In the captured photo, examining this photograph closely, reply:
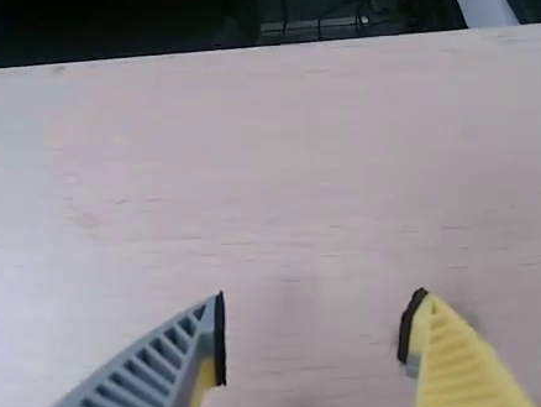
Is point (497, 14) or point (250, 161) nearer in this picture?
point (250, 161)

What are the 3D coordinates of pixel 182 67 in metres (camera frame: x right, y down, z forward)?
(-0.031, -0.048, 0.200)

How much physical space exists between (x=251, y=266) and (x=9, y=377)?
0.245 feet

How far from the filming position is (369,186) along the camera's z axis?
0.597ft

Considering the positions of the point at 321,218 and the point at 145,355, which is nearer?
the point at 145,355

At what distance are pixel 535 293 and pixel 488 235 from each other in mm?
21

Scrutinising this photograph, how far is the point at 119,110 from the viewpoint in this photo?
0.19 metres

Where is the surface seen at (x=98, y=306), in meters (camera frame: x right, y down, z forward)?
(-0.050, 0.030, 0.162)

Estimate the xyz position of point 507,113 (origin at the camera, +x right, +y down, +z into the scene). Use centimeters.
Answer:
(8.0, -3.1, 19.6)

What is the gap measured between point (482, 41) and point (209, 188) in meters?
0.11

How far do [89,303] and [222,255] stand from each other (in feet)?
0.14

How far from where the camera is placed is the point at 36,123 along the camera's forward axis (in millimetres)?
188

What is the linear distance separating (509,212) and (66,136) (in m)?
0.14

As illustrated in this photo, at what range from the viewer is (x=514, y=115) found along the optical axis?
0.20 m

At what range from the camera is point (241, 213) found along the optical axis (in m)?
0.18

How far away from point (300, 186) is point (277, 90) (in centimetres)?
3.7

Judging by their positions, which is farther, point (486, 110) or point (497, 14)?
point (497, 14)

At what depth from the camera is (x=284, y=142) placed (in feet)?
0.62

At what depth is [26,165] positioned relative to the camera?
0.598ft

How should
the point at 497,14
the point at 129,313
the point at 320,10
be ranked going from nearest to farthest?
the point at 129,313
the point at 497,14
the point at 320,10

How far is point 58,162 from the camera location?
18.2cm

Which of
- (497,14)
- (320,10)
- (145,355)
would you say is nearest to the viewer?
(145,355)

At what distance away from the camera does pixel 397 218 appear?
17.7cm
